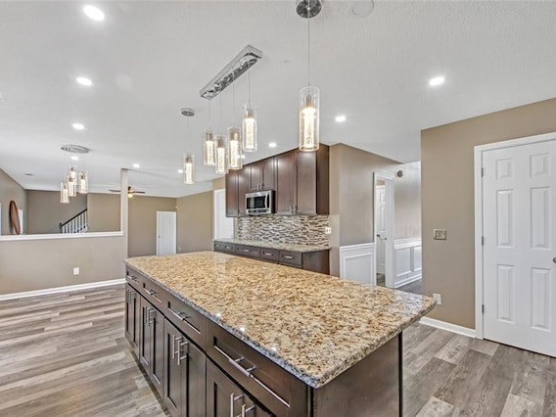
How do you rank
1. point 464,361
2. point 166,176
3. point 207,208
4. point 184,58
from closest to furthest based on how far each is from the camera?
point 184,58 < point 464,361 < point 166,176 < point 207,208

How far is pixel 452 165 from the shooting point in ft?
10.9

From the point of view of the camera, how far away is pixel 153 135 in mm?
3752

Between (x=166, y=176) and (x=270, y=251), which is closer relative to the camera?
(x=270, y=251)

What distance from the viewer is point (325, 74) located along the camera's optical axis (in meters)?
2.22

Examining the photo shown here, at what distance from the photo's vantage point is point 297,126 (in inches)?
136

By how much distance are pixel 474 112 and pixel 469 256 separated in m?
1.60

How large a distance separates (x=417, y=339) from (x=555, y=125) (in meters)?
2.49

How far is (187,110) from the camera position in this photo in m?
2.88

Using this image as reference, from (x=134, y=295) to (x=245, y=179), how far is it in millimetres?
3462

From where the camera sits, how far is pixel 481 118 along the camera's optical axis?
3.12 m

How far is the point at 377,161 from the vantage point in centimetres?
504

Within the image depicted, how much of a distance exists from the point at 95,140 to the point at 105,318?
2.51 meters

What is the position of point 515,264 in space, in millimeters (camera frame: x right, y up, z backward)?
(2426, -575, -2892)

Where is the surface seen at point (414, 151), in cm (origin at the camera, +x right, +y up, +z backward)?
(226, 95, -464)

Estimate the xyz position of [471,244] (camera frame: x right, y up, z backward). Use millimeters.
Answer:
(2178, -402, -3174)

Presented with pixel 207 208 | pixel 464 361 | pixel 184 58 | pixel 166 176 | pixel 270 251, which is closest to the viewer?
pixel 184 58

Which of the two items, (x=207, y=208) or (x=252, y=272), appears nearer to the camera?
(x=252, y=272)

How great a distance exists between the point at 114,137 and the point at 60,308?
264 cm

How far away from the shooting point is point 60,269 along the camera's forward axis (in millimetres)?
4907

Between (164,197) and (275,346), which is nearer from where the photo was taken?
(275,346)

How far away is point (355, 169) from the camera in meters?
4.55

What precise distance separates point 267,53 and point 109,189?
911 cm
